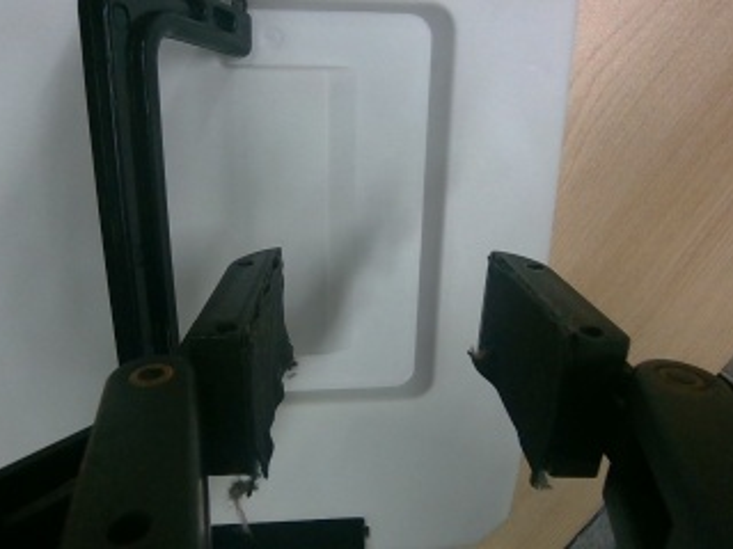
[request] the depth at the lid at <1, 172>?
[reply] 12.2 centimetres
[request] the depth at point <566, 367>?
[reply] 7.5 centimetres
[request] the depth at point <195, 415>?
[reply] 6.3 centimetres
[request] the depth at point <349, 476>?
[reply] 16.2 centimetres
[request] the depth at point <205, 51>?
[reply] 12.2 centimetres
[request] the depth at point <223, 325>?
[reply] 7.7 centimetres
